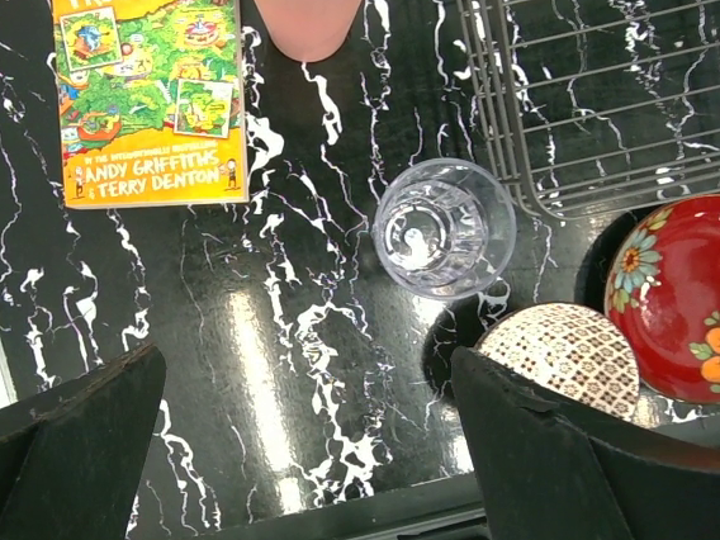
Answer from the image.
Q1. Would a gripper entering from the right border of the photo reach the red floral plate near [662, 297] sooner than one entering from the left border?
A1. Yes.

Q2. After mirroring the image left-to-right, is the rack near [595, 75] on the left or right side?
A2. Left.

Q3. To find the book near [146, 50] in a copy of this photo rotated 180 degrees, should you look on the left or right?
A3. Right.

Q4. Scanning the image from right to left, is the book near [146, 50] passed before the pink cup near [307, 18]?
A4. No.

